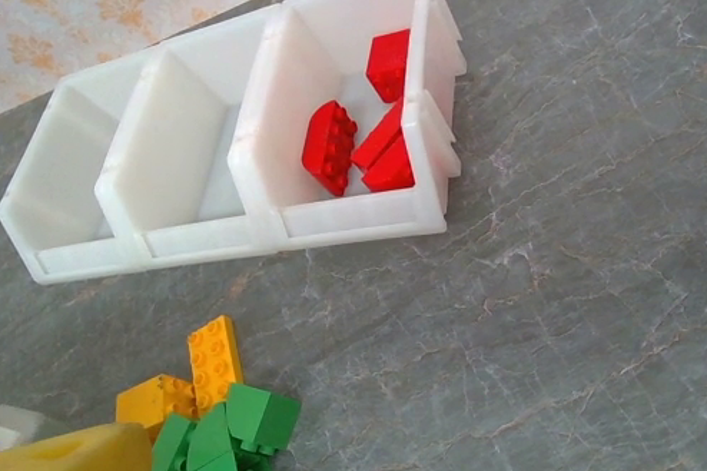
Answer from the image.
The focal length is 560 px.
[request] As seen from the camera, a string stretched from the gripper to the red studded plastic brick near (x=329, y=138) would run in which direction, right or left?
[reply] Left.
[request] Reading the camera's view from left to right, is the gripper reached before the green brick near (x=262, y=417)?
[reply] No.
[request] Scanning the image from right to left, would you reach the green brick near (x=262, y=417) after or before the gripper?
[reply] After.
